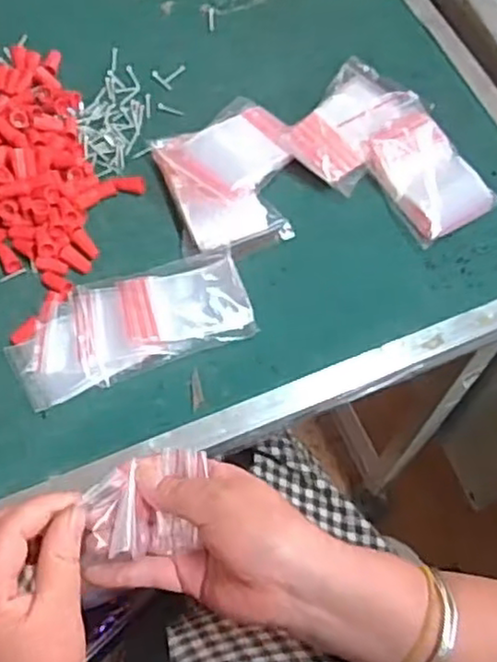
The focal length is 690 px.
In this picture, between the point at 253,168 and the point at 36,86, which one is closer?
the point at 253,168

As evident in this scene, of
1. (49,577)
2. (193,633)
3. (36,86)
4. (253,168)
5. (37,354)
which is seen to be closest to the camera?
(49,577)

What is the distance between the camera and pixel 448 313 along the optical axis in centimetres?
47.6

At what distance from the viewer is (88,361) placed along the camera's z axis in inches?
17.81

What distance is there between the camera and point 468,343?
471 millimetres

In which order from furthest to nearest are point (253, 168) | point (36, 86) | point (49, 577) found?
point (36, 86), point (253, 168), point (49, 577)

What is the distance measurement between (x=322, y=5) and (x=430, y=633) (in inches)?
20.25

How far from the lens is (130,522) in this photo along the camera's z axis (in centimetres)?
35.4

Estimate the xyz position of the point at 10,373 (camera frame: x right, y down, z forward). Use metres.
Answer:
(-0.159, 0.029, 0.456)

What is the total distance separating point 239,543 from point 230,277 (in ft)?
0.659

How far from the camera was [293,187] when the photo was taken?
51.3 centimetres

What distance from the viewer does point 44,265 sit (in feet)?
1.599

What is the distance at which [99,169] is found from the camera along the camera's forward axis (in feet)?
1.727

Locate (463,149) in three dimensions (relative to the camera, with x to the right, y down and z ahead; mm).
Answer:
(167, -141, 549)

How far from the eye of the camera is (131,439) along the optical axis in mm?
435

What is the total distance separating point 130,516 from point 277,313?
18.5 cm

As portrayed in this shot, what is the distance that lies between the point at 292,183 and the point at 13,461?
0.908 ft

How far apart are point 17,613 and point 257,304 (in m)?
0.254

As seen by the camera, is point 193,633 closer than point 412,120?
Yes

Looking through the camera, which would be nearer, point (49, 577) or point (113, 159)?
point (49, 577)

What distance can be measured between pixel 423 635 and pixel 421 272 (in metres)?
0.257

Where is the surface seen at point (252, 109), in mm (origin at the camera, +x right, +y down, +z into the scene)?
(3, -167, 532)

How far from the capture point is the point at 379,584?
1.064 feet
